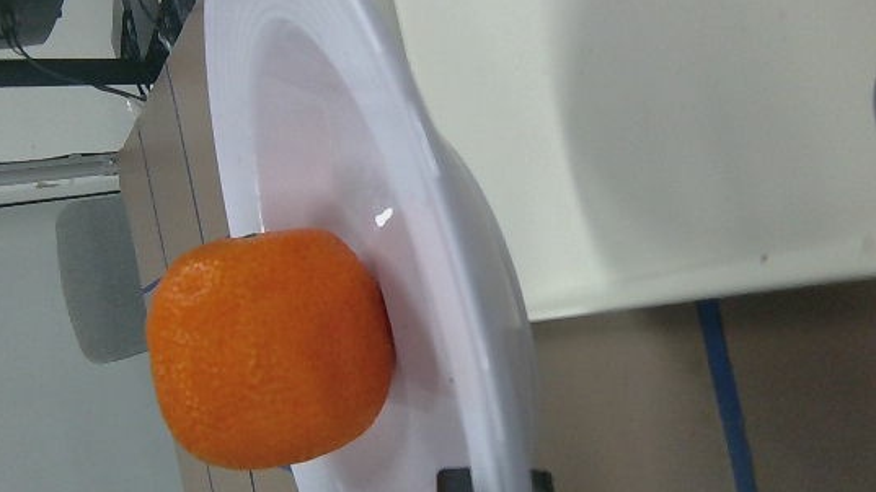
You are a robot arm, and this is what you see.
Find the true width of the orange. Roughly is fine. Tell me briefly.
Around 65 mm across.
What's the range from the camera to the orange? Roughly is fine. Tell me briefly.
Maybe 190 mm.
